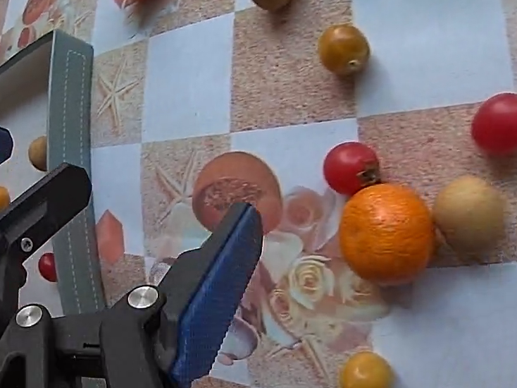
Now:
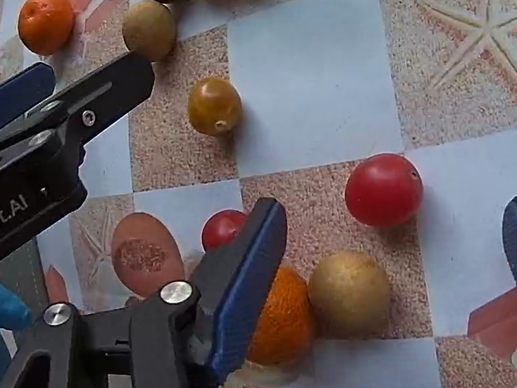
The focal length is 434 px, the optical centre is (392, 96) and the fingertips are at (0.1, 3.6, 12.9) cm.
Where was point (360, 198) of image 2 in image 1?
[486, 128]
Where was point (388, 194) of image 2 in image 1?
[512, 124]
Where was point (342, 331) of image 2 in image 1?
[454, 252]
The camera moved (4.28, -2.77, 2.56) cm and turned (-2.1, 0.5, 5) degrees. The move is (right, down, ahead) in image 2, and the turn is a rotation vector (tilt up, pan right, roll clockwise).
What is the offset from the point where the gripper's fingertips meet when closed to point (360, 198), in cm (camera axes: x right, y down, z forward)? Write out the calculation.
Match in image 1: (486, 128)
Lens distortion: small
With the camera's turn undone = (486, 128) rotated by (2.1, -0.5, -5) degrees = (484, 104)
Parallax in x = 484 - 360 = 124 px
Pixels from centre = 484 - 392 = 92 px
Depth = (focal length * move right - pixels from centre * move ahead) / parallax = (434 * 4.28 - 92 * 2.56) / 124 = (1857.52 - 235.52) / 124 = 1622 / 124 = 13.1 cm
Right of the camera = (x - centre x) * depth / focal length = (360 - 392) * 13.1 / 434 = -1.0 cm
Down from the camera = (y - centre y) * depth / focal length = (198 - 96) * 13.1 / 434 = 3.1 cm
From the fingertips = (right, down, depth) - fingertips = (-1.0, 3.1, 13.1) - (0.1, 3.6, 12.9) = (-1.1, -0.5, 0.2) cm
Between the fingers? yes
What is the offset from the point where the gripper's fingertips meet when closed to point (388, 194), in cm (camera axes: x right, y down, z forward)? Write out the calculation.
Match in image 1: (512, 124)
Lens distortion: small
With the camera's turn undone = (512, 124) rotated by (2.1, -0.5, -5) degrees = (509, 98)
Parallax in x = 509 - 388 = 121 px
Pixels from centre = 509 - 392 = 117 px
Depth = (focal length * move right - pixels from centre * move ahead) / parallax = (434 * 4.28 - 117 * 2.56) / 121 = (1857.52 - 299.52) / 121 = 1558 / 121 = 12.9 cm
Right of the camera = (x - centre x) * depth / focal length = (388 - 392) * 12.9 / 434 = -0.1 cm
Down from the camera = (y - centre y) * depth / focal length = (194 - 96) * 12.9 / 434 = 2.9 cm
From the fingertips = (right, down, depth) - fingertips = (-0.1, 2.9, 12.9) - (0.1, 3.6, 12.9) = (-0.2, -0.7, 0.0) cm
Between the fingers? yes
